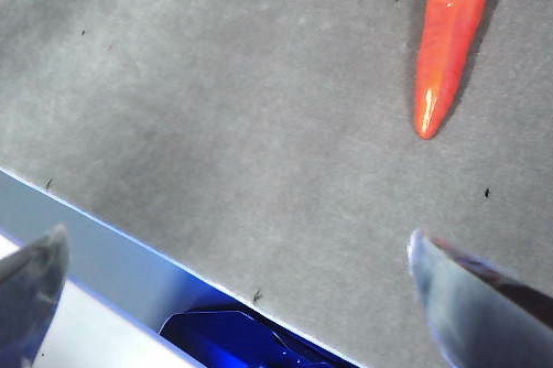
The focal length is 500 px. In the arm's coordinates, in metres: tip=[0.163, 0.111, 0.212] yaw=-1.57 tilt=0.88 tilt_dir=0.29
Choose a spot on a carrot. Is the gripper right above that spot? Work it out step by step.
Carrot: at (451, 28)
Spot straight below the gripper: (345, 330)
Error right in the picture ≈ 0.088 m
Error up in the picture ≈ 0.183 m
Picture right, in the arm's axes = (cos(yaw), sin(yaw)) = (cos(-1.57), sin(-1.57)) = (0.001, -1.000)
Picture up, in the arm's axes = (-sin(yaw), cos(yaw)) = (1.000, 0.001)
Move = error right * picture right + error up * picture up = 0.088 * (0.001, -1.000) + 0.183 * (1.000, 0.001) = (0.183, -0.088) m
Goal = tip + move = (0.163, 0.111) + (0.183, -0.088) = (0.346, 0.023) m
Length of the move = sqrt(0.183^2 + (-0.088)^2) = 0.203 m
Lined up (within 0.02 m)? 0.203 >= 0.02, so no
